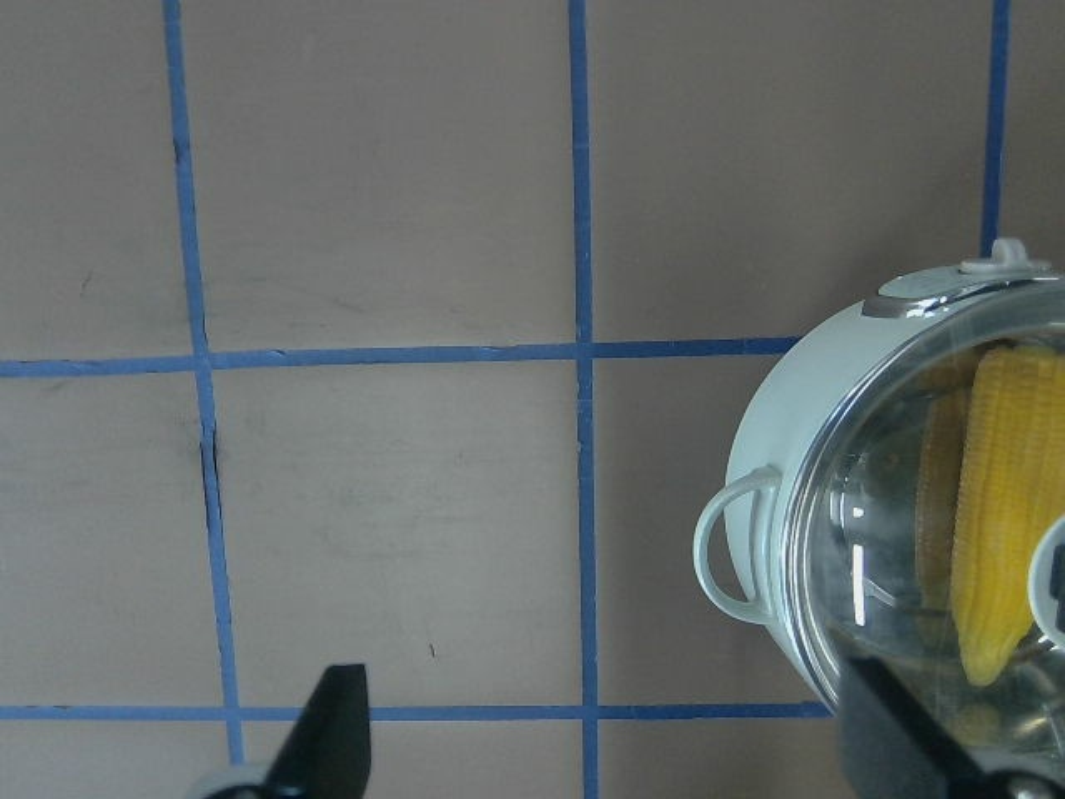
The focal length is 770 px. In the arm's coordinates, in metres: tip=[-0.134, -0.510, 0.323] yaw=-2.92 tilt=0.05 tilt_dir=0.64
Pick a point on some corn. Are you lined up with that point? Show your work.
Corn: pixel (1010, 490)
Spot straight below the gripper: (582, 428)
Gap right in the picture: about 0.212 m
Gap up in the picture: about -0.017 m
Picture right, in the arm's axes = (cos(yaw), sin(yaw)) = (cos(-2.92), sin(-2.92)) = (-0.976, -0.220)
Picture up, in the arm's axes = (-sin(yaw), cos(yaw)) = (0.220, -0.976)
Move = gap right * picture right + gap up * picture up = 0.212 * (-0.976, -0.220) + (-0.017) * (0.220, -0.976) = (-0.211, -0.030) m
Goal = tip + move = (-0.134, -0.510) + (-0.211, -0.030) = (-0.345, -0.540) m
Distance to move = sqrt((-0.211)^2 + (-0.030)^2) = 0.213 m
Lined up (within 0.02 m)? 0.213 >= 0.02, so no
